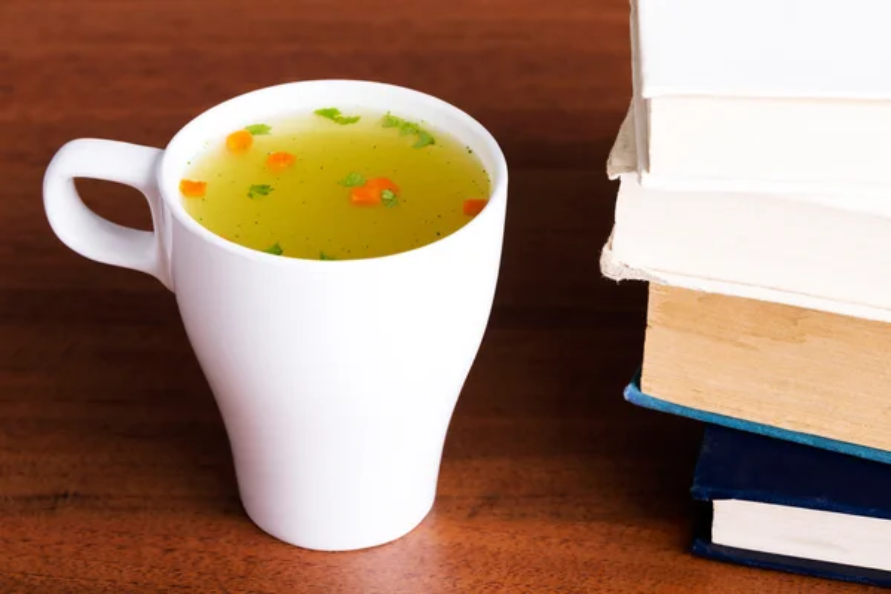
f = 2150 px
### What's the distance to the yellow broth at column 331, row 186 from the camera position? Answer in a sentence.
The yellow broth at column 331, row 186 sits 57.5cm from the camera.

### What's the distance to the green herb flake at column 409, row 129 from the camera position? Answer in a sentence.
The green herb flake at column 409, row 129 sits 59.8cm from the camera.

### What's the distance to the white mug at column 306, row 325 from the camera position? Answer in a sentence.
The white mug at column 306, row 325 sits 53.8cm from the camera.

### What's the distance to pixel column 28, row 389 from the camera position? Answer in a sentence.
Pixel column 28, row 389 sits 63.1cm from the camera.

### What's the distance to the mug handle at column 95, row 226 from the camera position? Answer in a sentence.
The mug handle at column 95, row 226 sits 58.3cm from the camera.

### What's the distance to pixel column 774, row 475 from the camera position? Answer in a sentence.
Pixel column 774, row 475 sits 57.6cm from the camera.

